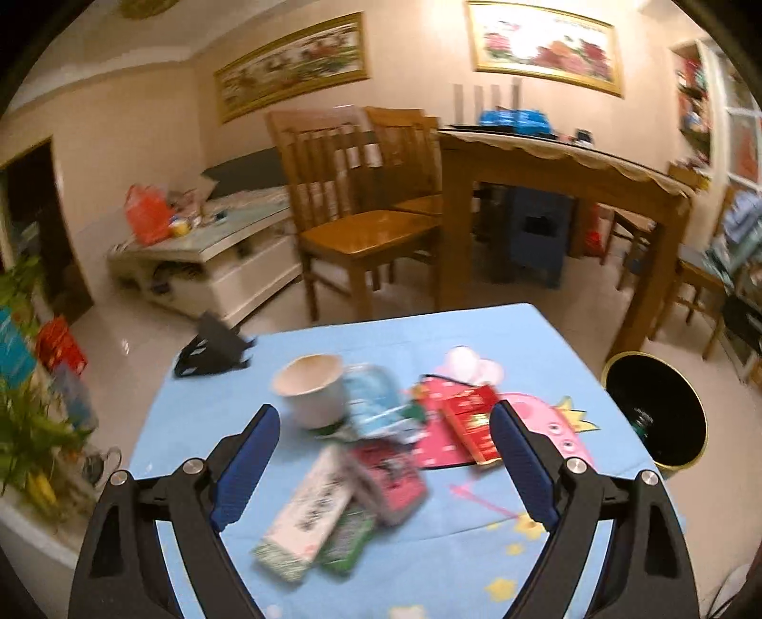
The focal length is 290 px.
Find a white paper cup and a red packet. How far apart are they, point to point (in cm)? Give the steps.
White paper cup: at (318, 373), depth ≈ 29.5 cm
Red packet: at (466, 411), depth ≈ 28.6 cm
Gap across the image ≈ 15.9 cm
Depth gap = 29.5 - 28.6 = 0.9 cm
Straight-line distance = √(gap across the image² + depth gap²) = √(15.9² + 0.9²) = 15.9 cm
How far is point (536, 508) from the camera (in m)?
0.064
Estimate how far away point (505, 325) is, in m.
0.425
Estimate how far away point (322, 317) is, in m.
1.301
